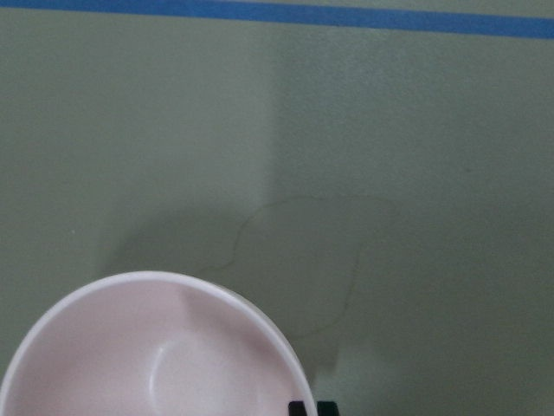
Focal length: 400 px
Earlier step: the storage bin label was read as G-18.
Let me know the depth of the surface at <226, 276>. 204 mm
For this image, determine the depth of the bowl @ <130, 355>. 187 mm
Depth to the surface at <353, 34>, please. 203 mm
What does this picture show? A pale pink bowl sits partly in view on a plain grey surface, with a strip of blue running along the top and a small dark object at the bottom edge.
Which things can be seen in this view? A pale pink bowl, a grey surface, a blue strip and a small dark object at the bottom edge.
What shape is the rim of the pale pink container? Its rim is round.
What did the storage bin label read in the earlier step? The storage bin label read G-18.
